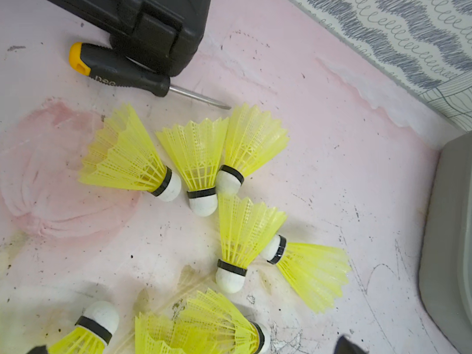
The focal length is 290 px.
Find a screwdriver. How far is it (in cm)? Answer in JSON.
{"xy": [119, 71], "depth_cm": 24.9}
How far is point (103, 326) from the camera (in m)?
0.196
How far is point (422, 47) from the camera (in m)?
0.471
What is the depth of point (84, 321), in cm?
19.3
